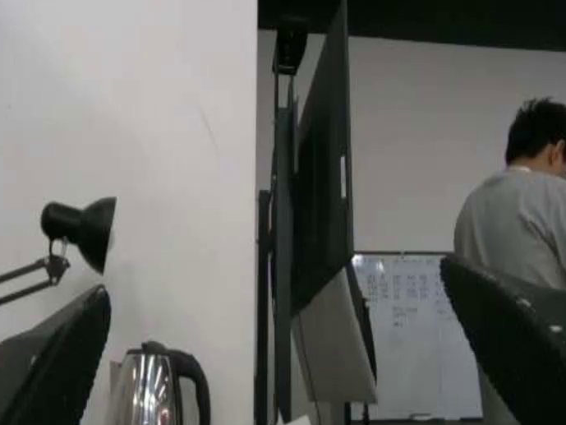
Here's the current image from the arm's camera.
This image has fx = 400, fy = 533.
Question: Depth estimate for the point at (x=74, y=163), please.
Answer: About 0.95 m.

Question: Could you check if the point at (x=396, y=401) is closer to the camera than 1 m?
Answer: No.

Question: Work out how far the point at (x=403, y=295) is from the camera's viewpoint.
Answer: About 2.95 m.

